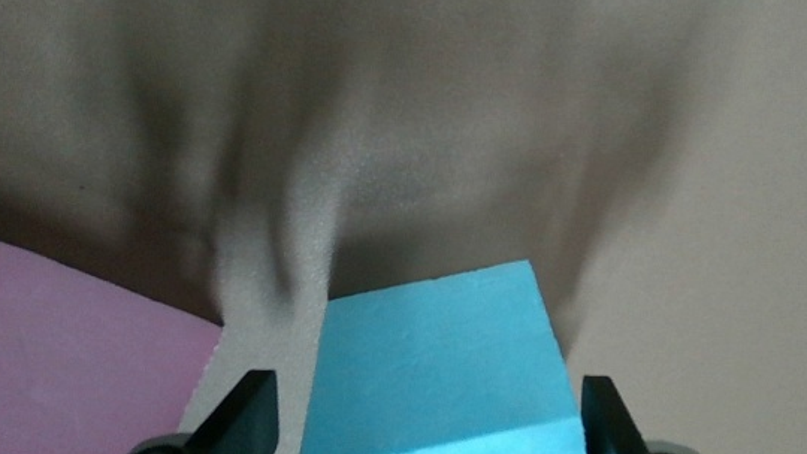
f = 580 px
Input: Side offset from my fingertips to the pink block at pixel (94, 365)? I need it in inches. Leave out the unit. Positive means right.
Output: -3.2
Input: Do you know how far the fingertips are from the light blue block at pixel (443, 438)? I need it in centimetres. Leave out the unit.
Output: 4.5
